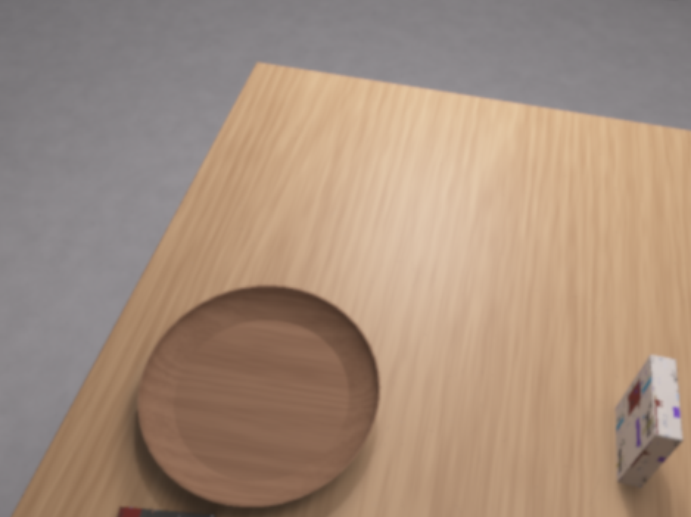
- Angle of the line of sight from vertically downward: 38 deg
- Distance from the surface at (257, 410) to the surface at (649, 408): 12 inches
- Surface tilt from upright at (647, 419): 1 deg
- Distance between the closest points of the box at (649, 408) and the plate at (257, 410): 8 inches
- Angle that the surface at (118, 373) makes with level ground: 0 deg
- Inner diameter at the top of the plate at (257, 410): 8 inches
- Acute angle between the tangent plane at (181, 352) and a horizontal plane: 28 deg
